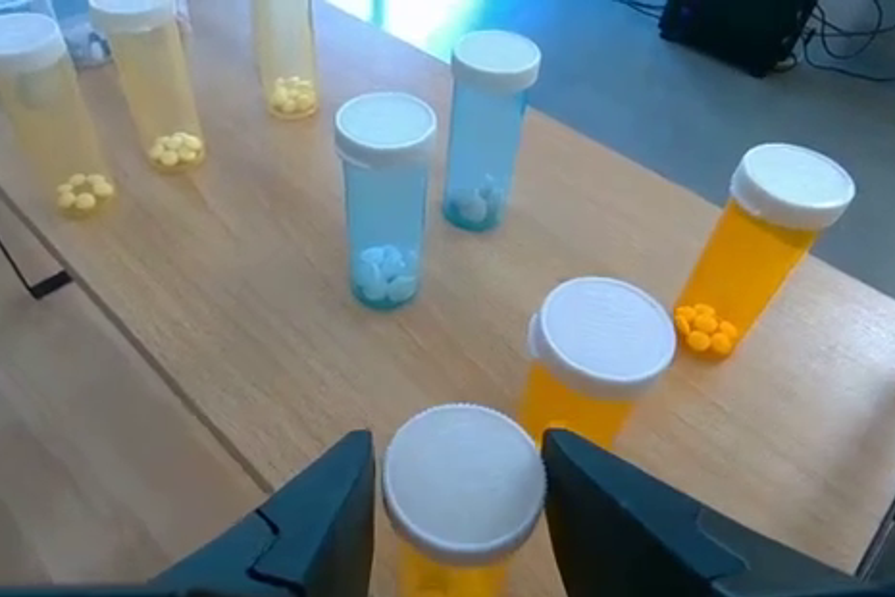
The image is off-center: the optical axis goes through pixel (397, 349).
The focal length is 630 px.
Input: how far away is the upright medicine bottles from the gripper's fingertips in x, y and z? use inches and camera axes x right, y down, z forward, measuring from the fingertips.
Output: (-0.6, -2.3, 2.2)
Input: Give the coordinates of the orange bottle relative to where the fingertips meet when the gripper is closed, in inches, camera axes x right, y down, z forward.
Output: (-0.2, 0.3, -0.6)
